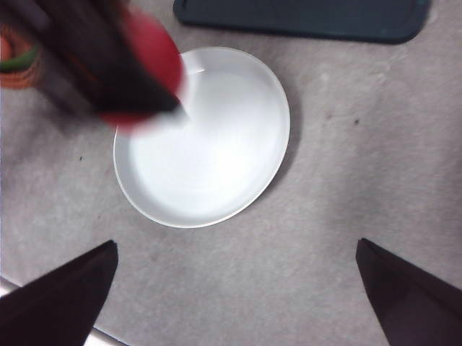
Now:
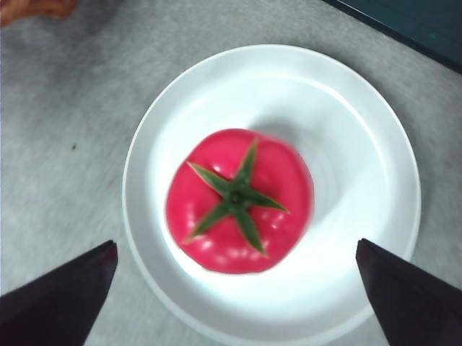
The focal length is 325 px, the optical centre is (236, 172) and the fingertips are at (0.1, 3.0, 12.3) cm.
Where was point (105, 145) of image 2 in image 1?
[101, 149]
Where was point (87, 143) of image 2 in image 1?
[89, 153]
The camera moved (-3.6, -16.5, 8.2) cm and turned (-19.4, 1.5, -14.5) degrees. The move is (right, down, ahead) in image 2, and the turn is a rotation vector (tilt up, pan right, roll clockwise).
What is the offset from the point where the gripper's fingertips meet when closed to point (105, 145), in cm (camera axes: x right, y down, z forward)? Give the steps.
Same point in image 1: (101, 149)
Lens distortion: small
Without the rotation = (101, 149) rotated by (19.4, -1.5, 14.5) degrees = (102, -9)
Shift in y = -9 − 145 = -154 px
Pixels from centre = -9 − 172 = -181 px
Depth = (focal length × move down − pixels from centre × move ahead) ÷ shift = (325 × (-16.5) − (-181) × 8.2) ÷ (-154) = (-5362.5 − (-1484.2)) ÷ (-154) = -3878.3 ÷ (-154) = 25.2 cm
Right of the camera = (x − centre x) × depth ÷ focal length = (105 − 236) × 25.2 ÷ 325 = -10.2 cm
Down from the camera = (y − centre y) × depth ÷ focal length = (145 − 172) × 25.2 ÷ 325 = -2.1 cm
Offset = (right, down, depth) − fingertips = (-10.2, -2.1, 25.2) − (0.1, 3.0, 12.3) = (-10.3, -5.1, 12.9) cm
If I closed now, would that point be between the fingertips? no
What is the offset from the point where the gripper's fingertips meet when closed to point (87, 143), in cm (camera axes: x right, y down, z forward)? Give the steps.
Same point in image 1: (89, 153)
Lens distortion: small
Without the rotation = (89, 153) rotated by (19.4, -1.5, 14.5) degrees = (88, -8)
Shift in y = -8 − 143 = -151 px
Pixels from centre = -8 − 172 = -180 px
Depth = (focal length × move down − pixels from centre × move ahead) ÷ shift = (325 × (-16.5) − (-180) × 8.2) ÷ (-151) = (-5362.5 − (-1476)) ÷ (-151) = -3886.5 ÷ (-151) = 25.7 cm
Right of the camera = (x − centre x) × depth ÷ focal length = (87 − 236) × 25.7 ÷ 325 = -11.8 cm
Down from the camera = (y − centre y) × depth ÷ focal length = (143 − 172) × 25.7 ÷ 325 = -2.3 cm
Offset = (right, down, depth) − fingertips = (-11.8, -2.3, 25.7) − (0.1, 3.0, 12.3) = (-11.9, -5.3, 13.4) cm
If I closed now, would that point be between the fingertips? no
